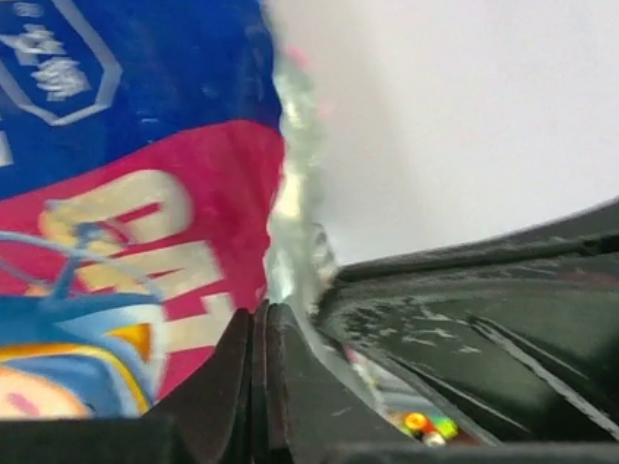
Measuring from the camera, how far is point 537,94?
0.57 meters

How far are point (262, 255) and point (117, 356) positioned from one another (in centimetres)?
5.4

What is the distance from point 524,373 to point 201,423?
10.8cm

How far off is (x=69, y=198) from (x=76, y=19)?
4.2 cm

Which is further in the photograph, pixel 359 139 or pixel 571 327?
pixel 359 139

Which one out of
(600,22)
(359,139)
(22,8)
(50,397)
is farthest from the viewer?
(359,139)

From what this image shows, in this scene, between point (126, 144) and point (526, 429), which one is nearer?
point (126, 144)

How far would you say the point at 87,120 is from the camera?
0.457 feet

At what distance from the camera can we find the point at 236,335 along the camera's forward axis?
0.400 ft

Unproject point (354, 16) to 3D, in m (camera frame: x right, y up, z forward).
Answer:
(0.040, 0.198, 0.587)

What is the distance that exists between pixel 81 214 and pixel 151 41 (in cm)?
4.6

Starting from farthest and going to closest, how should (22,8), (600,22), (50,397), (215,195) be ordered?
(600,22) → (50,397) → (215,195) → (22,8)

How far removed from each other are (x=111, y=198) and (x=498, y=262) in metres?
0.10

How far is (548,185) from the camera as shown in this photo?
62.6 centimetres

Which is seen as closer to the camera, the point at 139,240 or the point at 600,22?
the point at 139,240

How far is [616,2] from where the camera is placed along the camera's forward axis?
50.5 cm

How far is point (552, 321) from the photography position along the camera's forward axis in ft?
0.51

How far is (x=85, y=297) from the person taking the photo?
0.16 m

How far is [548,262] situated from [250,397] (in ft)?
0.31

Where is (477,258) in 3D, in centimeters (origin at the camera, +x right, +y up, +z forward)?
(4.1, -0.7, 15.9)

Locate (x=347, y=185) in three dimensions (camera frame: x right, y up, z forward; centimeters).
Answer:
(4.1, 5.3, 71.8)

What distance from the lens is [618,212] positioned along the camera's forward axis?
0.17 m

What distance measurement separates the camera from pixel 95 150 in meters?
0.14
